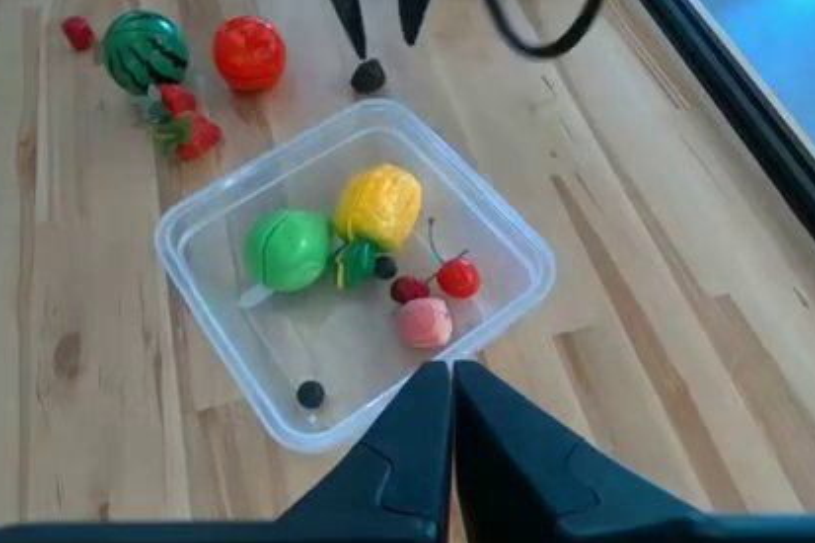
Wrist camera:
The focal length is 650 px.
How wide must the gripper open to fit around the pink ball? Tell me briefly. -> Close to 3.1 centimetres.
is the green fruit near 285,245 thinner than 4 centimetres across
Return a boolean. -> false
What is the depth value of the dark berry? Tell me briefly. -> 36.6 centimetres.
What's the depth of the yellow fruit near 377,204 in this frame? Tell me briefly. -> Somewhere near 39.1 centimetres.
